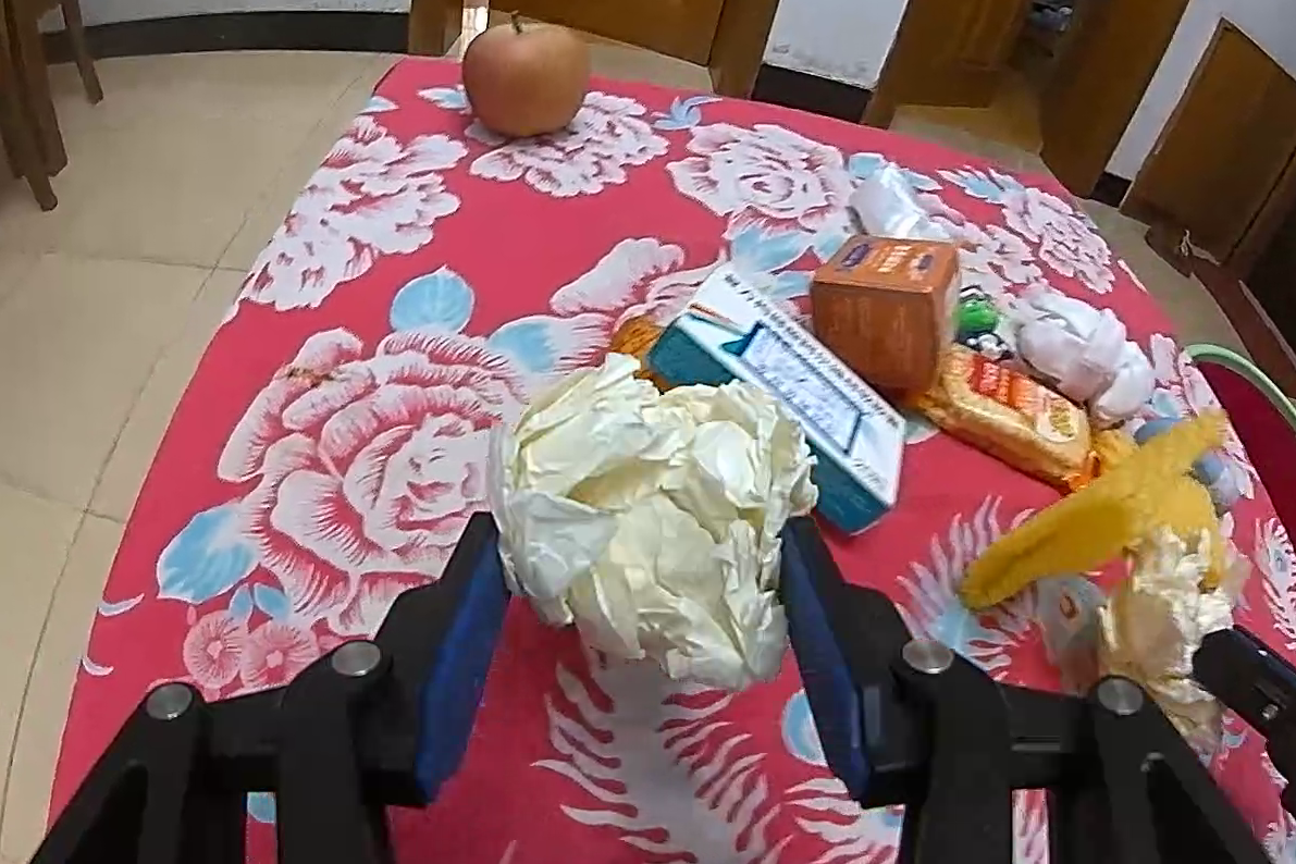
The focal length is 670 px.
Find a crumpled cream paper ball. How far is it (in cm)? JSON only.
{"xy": [659, 488], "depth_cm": 10.8}
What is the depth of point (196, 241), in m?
1.049
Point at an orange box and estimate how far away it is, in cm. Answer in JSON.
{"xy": [881, 300], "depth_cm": 23.4}
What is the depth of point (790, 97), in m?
1.822
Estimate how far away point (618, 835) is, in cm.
13.5
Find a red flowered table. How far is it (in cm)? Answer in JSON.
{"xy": [354, 423], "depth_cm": 20.6}
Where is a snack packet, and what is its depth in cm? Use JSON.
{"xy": [1008, 408], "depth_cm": 24.4}
